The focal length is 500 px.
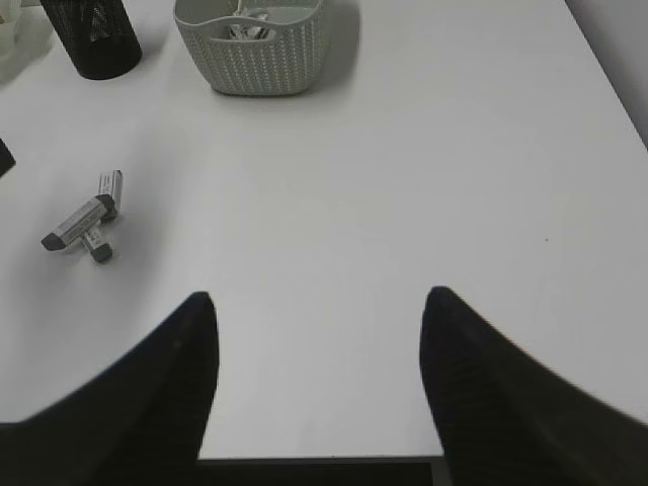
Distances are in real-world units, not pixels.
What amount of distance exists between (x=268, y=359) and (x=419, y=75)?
1.123ft

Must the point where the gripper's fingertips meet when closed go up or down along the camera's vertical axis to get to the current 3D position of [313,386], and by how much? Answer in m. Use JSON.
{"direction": "down", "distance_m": 0.084}

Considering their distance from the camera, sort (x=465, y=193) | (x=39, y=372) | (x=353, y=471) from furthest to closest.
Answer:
(x=465, y=193), (x=39, y=372), (x=353, y=471)

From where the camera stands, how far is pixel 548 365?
1.094 feet

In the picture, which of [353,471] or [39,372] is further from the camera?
[39,372]

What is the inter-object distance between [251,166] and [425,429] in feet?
0.898

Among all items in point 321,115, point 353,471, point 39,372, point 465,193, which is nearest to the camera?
point 353,471

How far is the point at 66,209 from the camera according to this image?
1.486 feet

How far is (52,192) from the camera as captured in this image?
1.533 ft

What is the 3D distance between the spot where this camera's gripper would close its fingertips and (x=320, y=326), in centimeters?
24.6

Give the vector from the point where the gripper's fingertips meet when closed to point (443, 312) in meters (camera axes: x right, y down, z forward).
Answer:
(0.026, -0.007, -0.018)

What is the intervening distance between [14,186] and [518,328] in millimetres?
462

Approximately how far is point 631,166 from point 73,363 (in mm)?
475

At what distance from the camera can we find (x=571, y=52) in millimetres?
535

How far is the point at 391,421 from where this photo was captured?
319 mm

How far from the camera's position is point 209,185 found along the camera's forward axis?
1.498 feet

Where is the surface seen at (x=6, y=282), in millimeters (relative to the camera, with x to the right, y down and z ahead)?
(-259, 47, 407)

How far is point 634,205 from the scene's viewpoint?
407mm

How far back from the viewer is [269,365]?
0.347 metres

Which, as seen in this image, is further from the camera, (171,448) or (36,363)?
(36,363)

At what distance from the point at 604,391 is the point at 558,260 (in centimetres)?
9.9

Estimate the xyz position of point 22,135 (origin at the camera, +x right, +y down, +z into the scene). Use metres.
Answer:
(-0.317, -0.093, 0.524)

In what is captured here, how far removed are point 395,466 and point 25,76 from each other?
58.5cm

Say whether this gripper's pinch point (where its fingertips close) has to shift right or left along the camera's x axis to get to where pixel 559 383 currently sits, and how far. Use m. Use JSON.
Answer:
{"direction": "right", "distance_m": 0.038}

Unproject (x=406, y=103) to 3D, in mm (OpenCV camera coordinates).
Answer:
(82, -123, 505)

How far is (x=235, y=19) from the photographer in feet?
1.665
